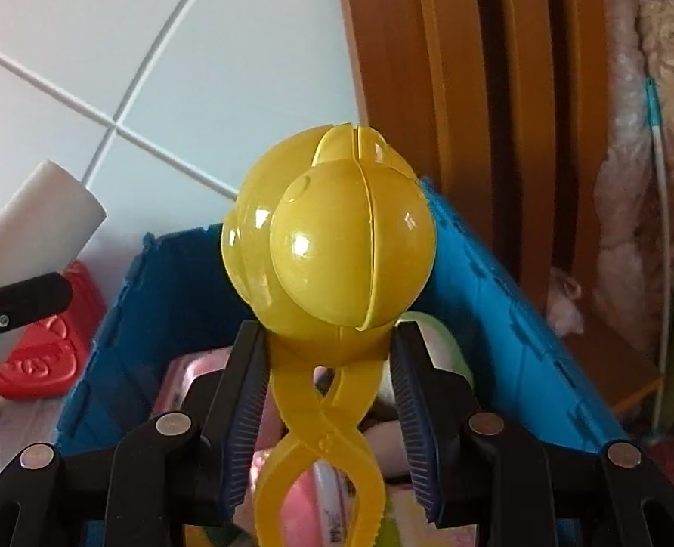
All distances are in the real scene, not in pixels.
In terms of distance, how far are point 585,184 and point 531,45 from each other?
1.150 ft

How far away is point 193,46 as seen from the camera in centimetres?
72.7

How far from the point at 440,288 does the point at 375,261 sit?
0.517m

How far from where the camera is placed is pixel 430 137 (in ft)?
2.676

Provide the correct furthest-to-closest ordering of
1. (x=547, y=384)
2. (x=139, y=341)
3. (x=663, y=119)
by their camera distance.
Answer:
(x=663, y=119)
(x=139, y=341)
(x=547, y=384)

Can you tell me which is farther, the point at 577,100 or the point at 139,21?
the point at 577,100

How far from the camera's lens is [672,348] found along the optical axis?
1119 millimetres

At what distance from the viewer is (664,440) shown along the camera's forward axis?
128.7 centimetres

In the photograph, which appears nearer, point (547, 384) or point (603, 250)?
point (547, 384)

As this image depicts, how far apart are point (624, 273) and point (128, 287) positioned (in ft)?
3.598

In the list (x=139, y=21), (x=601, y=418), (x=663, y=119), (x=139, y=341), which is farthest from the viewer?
(x=663, y=119)

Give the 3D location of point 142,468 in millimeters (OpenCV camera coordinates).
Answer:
(-31, 32, 67)

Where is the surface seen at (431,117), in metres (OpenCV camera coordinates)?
(0.171, -0.276, 0.796)

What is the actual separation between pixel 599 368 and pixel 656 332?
0.300 meters

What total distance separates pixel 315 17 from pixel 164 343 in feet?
1.989

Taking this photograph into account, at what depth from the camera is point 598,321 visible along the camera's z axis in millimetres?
1089

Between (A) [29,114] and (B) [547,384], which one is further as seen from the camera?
(A) [29,114]

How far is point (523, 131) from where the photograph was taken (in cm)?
82.9

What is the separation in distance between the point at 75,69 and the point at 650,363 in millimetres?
1404

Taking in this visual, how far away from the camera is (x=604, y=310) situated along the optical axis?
42.56 inches

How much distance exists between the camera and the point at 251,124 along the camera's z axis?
824 millimetres

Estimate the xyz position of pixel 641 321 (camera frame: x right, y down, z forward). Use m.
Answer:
(0.827, 0.157, 1.090)

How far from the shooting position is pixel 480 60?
73.0cm
